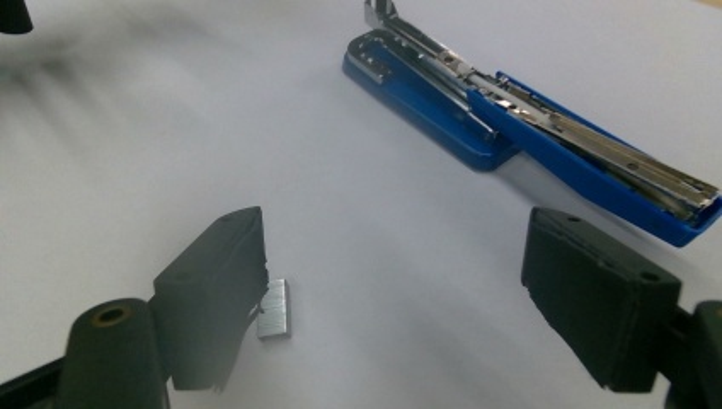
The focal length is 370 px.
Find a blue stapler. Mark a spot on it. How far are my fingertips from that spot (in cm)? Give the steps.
Where the fingertips would meet: at (389, 225), depth ≈ 11.2 cm
Blue stapler: at (484, 115), depth ≈ 19.2 cm
Ahead = object depth - fingertip depth = 19.2 - 11.2 = 8.0 cm
Right of the fingertips ≈ 5.5 cm
Down from the fingertips ≈ -5.2 cm
Total distance = sqrt(ahead^2 + right^2 + down^2) = sqrt(8.0^2 + 5.5^2 + (-5.2)^2) = 11.0 cm
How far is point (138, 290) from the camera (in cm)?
17.3
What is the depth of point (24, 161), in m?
0.229
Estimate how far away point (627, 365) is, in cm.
6.8
